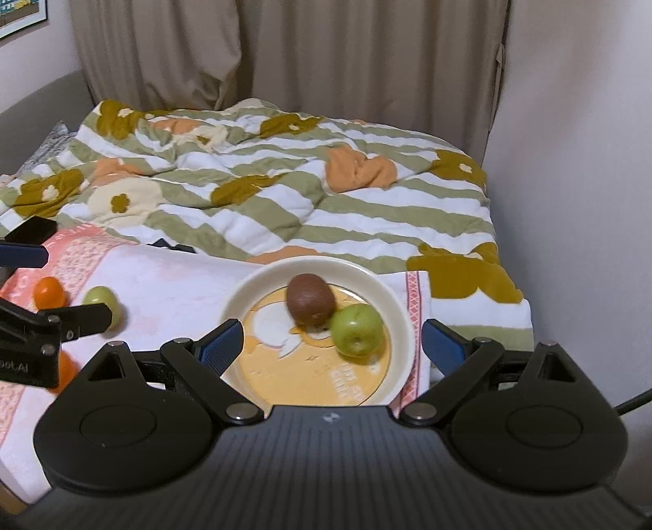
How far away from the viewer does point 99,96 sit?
1183 mm

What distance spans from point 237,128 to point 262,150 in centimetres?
20.3

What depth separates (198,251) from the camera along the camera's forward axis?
0.587 m

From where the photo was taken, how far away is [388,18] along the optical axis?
0.935m

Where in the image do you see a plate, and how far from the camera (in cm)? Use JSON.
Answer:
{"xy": [397, 301], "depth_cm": 31.8}

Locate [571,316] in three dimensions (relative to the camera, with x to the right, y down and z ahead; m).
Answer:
(0.560, 0.146, 0.533)

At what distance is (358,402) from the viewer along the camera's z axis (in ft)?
0.868

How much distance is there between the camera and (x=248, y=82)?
1.223 m

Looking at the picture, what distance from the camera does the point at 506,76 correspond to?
2.897 feet

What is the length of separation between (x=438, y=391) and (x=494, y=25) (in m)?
1.338

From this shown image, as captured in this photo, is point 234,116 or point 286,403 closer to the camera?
point 286,403

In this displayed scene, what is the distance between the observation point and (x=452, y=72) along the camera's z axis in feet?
3.493

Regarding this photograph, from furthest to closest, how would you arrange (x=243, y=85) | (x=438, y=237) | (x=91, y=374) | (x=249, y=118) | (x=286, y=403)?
(x=243, y=85), (x=249, y=118), (x=438, y=237), (x=286, y=403), (x=91, y=374)

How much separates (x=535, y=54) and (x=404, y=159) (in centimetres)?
60.9

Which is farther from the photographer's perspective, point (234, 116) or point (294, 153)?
point (234, 116)

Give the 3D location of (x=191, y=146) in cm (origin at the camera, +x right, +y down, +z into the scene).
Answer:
(-46.9, -36.2, 90.8)

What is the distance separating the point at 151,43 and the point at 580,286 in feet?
6.007

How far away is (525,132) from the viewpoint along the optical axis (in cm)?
79.4
